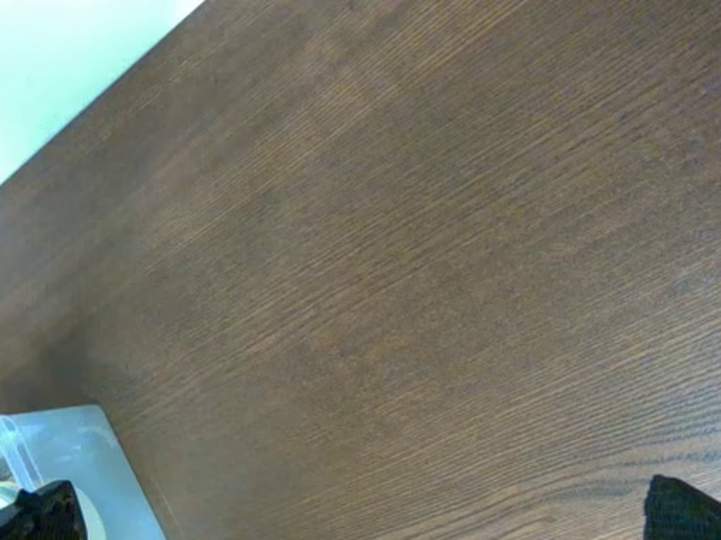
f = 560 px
tool tip to the container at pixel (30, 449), distance please

13.6 inches

